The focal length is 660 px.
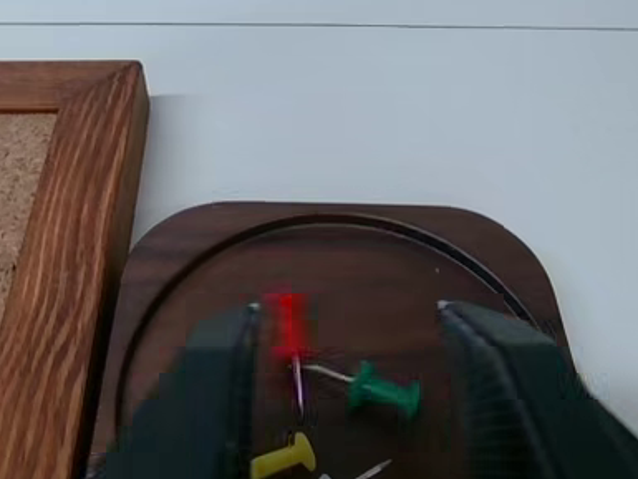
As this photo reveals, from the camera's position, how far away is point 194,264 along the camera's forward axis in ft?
0.48

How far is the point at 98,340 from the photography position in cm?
12.9

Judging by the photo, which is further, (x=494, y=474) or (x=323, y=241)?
(x=323, y=241)

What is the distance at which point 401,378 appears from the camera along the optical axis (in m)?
0.14

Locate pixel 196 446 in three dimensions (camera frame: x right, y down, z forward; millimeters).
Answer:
(-12, 21, 64)

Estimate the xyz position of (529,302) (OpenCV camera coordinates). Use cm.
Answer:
(4.7, 1.4, 14.8)

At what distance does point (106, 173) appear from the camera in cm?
15.3

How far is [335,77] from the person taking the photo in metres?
0.21

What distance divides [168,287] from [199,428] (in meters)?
0.08

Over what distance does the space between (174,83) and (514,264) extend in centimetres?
11.3

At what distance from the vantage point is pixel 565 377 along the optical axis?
7.4cm

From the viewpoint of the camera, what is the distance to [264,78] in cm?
20.5

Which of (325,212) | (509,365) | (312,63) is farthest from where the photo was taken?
(312,63)

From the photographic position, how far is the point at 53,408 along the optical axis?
0.12 meters

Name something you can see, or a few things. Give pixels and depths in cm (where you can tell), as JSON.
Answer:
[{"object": "yellow pin", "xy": [280, 459]}, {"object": "tray", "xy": [168, 282], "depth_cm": 14.1}, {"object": "red pushpin", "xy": [287, 325], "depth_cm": 14.0}]

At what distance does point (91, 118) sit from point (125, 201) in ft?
0.08

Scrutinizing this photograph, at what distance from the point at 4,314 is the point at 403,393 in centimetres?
8.3

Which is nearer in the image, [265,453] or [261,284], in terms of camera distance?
[265,453]
